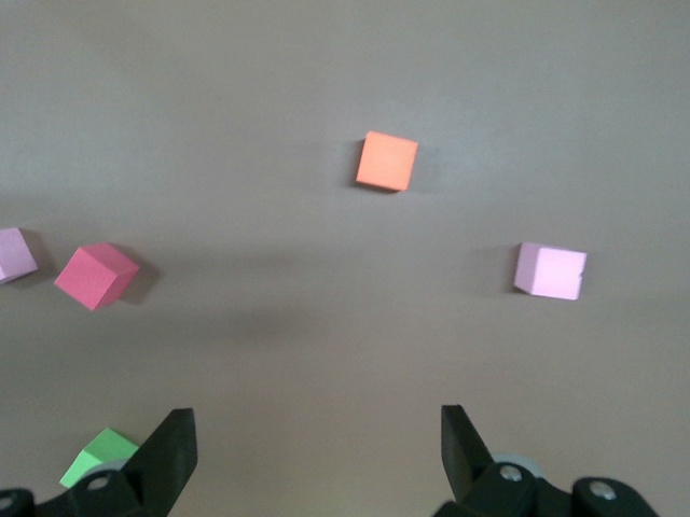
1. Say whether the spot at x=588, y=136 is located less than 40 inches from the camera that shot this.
yes
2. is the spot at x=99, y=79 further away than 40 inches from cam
no
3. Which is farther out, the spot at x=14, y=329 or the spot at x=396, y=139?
the spot at x=14, y=329
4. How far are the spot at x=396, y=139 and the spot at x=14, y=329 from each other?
23.8 inches
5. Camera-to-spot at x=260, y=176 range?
22.3 inches
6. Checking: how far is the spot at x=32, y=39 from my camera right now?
21.2 inches
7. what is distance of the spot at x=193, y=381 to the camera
24.1 inches
